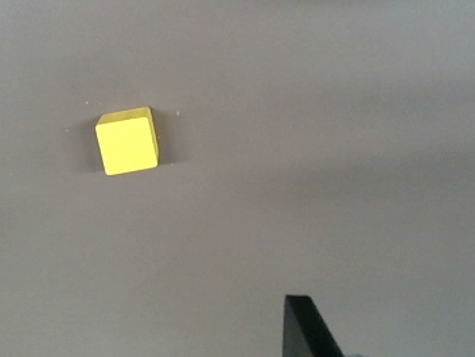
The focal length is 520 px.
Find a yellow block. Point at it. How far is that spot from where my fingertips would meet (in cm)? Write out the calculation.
Where the fingertips would meet: at (135, 307), depth ~ 16.4 cm
Yellow block: at (128, 142), depth ~ 47.8 cm
Forward = object depth - fingertip depth = 47.8 - 16.4 = 31.4 cm
Right of the fingertips ~ -2.7 cm
Down from the fingertips ~ -3.8 cm
Total distance = sqrt(forward**2 + right**2 + down**2) = sqrt(31.4**2 + (-2.7)**2 + (-3.8)**2) = 31.7 cm
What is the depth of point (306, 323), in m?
0.128
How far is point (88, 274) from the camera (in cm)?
56.3
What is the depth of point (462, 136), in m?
0.531
